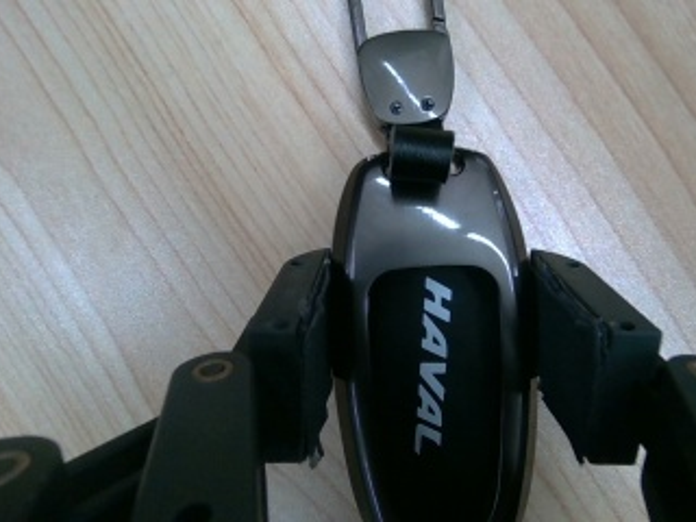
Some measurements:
When the surface at (590, 309) and the metal clip at (403, 66) are compared by camera distance, the farther is the metal clip at (403, 66).
Looking through the camera, the dark glossy car key fob at (431, 336) is about 0.082 meters away.
The camera is separated from the surface at (618, 373) by 0.063 meters.
Measured from the camera, the farther of the surface at (542, 48) and the surface at (568, 272) is the surface at (542, 48).
The camera's distance to the surface at (433, 214) comes out to 0.080 meters.
The surface at (316, 35) appears at a camera distance of 0.112 meters.
The image puts the surface at (262, 225) at a depth of 0.113 meters.
